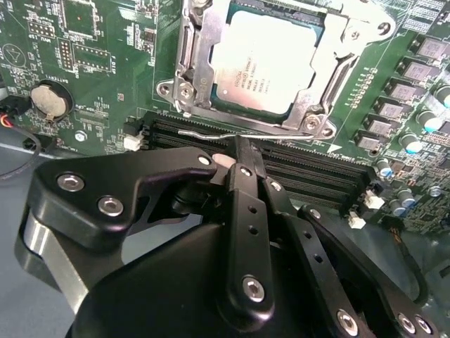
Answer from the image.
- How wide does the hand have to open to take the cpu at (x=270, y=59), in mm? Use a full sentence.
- A grasp on the cpu at (x=270, y=59) requires a jaw opening of about 50 mm.
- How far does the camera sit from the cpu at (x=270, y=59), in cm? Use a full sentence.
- The distance between the lens and the cpu at (x=270, y=59) is 13.1 cm.
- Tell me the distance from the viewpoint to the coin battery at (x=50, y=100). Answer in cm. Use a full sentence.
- The coin battery at (x=50, y=100) has a depth from the camera of 16.2 cm.
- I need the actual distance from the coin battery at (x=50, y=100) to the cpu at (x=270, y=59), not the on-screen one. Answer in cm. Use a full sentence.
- Measured in 3D, the distance from the coin battery at (x=50, y=100) to the cpu at (x=270, y=59) is 12.8 cm.
